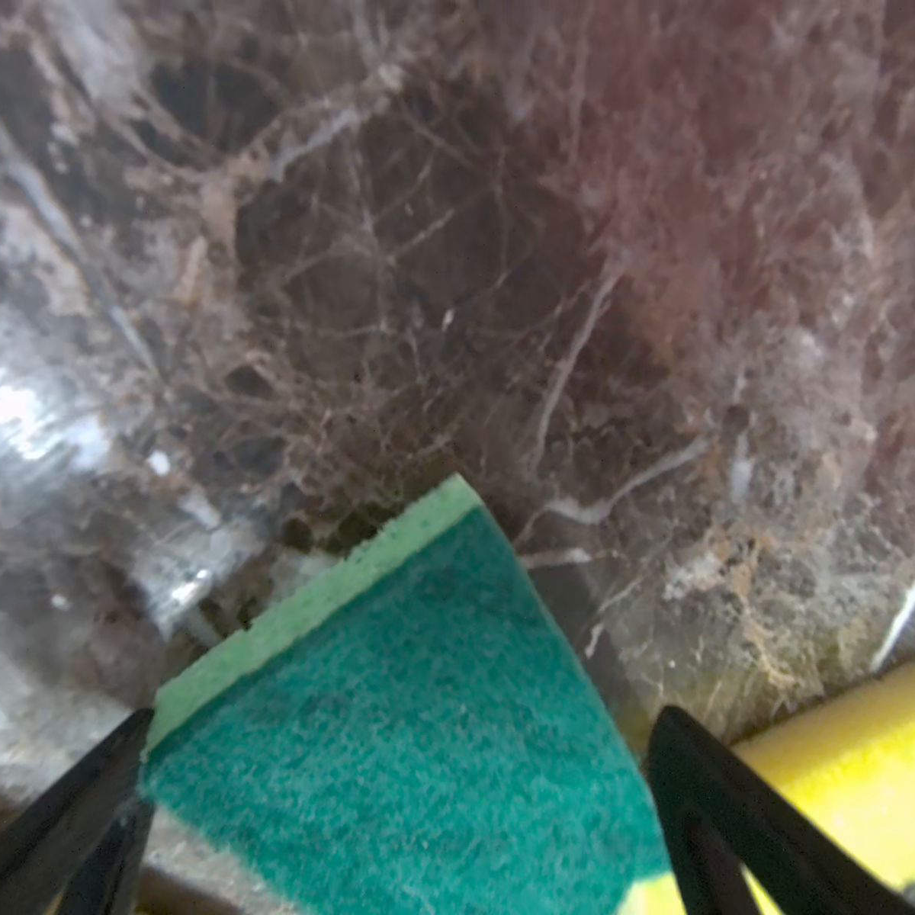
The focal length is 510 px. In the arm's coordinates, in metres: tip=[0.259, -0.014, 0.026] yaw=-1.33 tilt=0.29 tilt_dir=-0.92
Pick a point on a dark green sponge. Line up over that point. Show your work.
Dark green sponge: at (388, 745)
Where the gripper would land: (396, 739)
Offset right in the picture ≈ -0.002 m
Offset up in the picture ≈ 0.001 m
Picture right, in the arm's axes = (cos(yaw), sin(yaw)) = (cos(-1.33), sin(-1.33)) = (0.238, -0.971)
Picture up, in the arm's axes = (-sin(yaw), cos(yaw)) = (0.971, 0.238)
Move = offset right · picture right + offset up · picture up = -0.002 · (0.238, -0.971) + 0.001 · (0.971, 0.238) = (0.000, 0.002) m
New position = tip + move = (0.259, -0.014) + (0.000, 0.002) = (0.259, -0.012) m
Length of the move = √(0.000² + 0.002²) = 0.002 m
Already lined up (within 0.02 m)? 0.002 < 0.02, so yes
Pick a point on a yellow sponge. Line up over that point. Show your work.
Yellow sponge: at (876, 760)
Where the gripper would land: (396, 739)
Offset right in the picture ≈ 0.135 m
Offset up in the picture ≈ -0.045 m
Picture right, in the arm's axes = (cos(yaw), sin(yaw)) = (cos(-1.33), sin(-1.33)) = (0.238, -0.971)
Picture up, in the arm's axes = (-sin(yaw), cos(yaw)) = (0.971, 0.238)
Move = offset right · picture right + offset up · picture up = 0.135 · (0.238, -0.971) + (-0.045) · (0.971, 0.238) = (-0.012, -0.142) m
New position = tip + move = (0.259, -0.014) + (-0.012, -0.142) = (0.247, -0.156) m
Length of the move = √((-0.012)² + (-0.142)²) = 0.143 m
Already lined up (within 0.02 m)? 0.143 ≥ 0.02, so no
